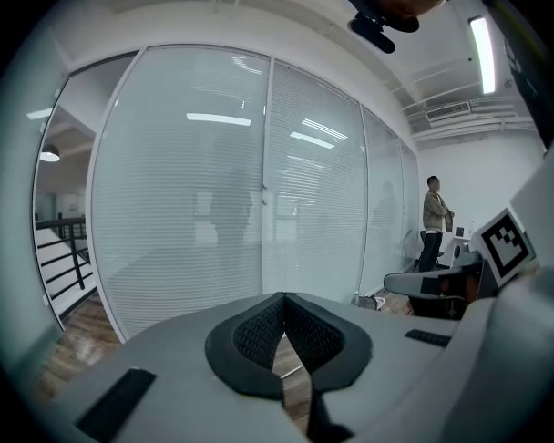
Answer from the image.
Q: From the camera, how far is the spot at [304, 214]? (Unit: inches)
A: approximately 36.9 in
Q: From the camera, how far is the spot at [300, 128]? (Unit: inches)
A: approximately 35.0 in
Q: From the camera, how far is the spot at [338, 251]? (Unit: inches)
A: approximately 43.1 in
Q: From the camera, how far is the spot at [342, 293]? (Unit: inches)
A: approximately 45.9 in
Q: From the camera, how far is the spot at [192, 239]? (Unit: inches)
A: approximately 26.7 in
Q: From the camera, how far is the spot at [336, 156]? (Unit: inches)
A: approximately 40.6 in
